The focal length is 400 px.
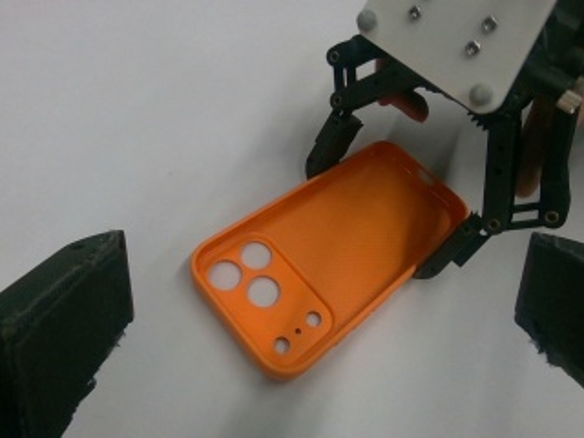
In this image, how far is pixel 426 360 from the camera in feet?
0.62

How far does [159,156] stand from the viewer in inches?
9.25

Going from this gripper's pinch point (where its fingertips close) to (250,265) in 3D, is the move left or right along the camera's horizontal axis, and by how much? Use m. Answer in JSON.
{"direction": "left", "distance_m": 0.029}

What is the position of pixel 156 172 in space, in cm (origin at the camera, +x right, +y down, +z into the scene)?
(-7.8, -2.7, 22.8)

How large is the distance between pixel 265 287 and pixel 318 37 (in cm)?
22.9

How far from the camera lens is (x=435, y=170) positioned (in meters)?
0.26

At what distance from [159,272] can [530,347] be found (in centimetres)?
19.2

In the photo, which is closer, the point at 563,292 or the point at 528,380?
the point at 563,292

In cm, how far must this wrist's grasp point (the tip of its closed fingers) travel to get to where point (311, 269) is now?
9.4

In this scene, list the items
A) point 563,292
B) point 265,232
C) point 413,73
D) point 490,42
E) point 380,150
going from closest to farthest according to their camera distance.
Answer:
point 563,292, point 490,42, point 413,73, point 265,232, point 380,150

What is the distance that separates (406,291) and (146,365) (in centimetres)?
13.2

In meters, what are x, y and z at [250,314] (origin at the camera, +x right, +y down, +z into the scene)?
(-0.019, 0.045, 0.187)

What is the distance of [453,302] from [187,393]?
0.14 metres

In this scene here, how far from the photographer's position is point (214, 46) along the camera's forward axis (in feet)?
0.99

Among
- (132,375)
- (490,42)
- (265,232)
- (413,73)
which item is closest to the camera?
(490,42)

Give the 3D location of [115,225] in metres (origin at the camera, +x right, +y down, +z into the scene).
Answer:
(-0.092, 0.003, 0.205)

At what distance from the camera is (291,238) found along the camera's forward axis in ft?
0.70

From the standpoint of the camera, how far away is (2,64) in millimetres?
259

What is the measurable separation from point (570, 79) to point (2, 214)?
261 mm

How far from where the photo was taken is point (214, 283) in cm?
19.4

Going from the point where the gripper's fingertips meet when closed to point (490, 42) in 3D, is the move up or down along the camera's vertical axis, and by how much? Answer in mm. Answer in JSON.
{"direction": "up", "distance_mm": 64}

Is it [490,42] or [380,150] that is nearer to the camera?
[490,42]

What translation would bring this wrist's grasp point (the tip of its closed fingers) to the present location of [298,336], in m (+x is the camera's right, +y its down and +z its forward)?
(-0.006, 0.047, 0.071)

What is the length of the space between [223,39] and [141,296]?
0.22 metres

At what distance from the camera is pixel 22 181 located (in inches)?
8.34

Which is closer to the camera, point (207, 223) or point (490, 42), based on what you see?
point (490, 42)

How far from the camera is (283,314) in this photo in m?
0.19
